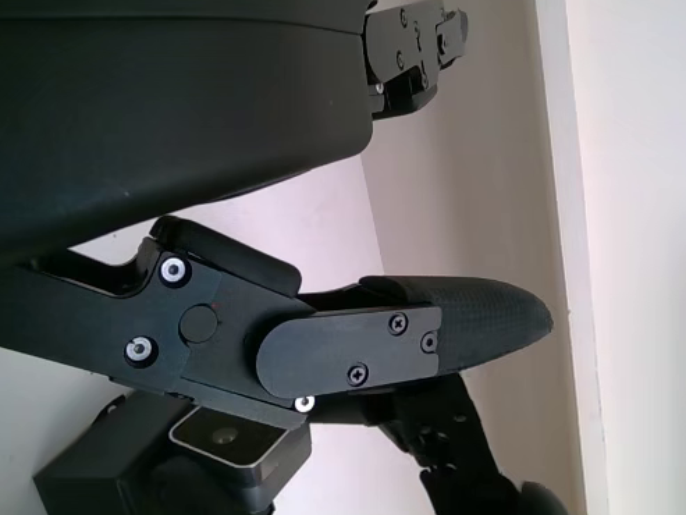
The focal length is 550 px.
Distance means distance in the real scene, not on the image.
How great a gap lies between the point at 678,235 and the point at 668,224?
1.1cm

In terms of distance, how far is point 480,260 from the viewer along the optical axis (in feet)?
1.512

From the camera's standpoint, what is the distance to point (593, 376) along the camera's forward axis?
45.9cm

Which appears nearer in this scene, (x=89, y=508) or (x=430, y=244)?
(x=89, y=508)

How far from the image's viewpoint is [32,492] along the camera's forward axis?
0.480 ft

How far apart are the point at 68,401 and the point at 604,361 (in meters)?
0.423

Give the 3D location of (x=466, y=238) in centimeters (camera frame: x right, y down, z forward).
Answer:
(10.3, -1.6, 45.8)

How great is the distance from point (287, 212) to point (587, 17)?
0.247 m

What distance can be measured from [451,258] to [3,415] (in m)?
0.378

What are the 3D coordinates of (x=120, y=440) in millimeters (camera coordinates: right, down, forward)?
(-65, 54, 156)

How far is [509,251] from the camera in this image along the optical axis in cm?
45.0

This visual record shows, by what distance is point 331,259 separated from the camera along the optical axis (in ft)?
1.241

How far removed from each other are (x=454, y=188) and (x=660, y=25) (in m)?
0.173

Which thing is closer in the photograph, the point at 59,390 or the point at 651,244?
the point at 59,390

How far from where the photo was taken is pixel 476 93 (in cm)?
41.5

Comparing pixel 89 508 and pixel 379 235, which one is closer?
pixel 89 508

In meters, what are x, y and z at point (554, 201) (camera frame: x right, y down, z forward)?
(0.161, -0.043, 0.422)

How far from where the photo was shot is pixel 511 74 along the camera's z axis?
15.80 inches

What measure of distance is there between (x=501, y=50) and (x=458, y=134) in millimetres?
67

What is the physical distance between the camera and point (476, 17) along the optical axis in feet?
1.302

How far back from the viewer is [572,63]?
0.386 metres
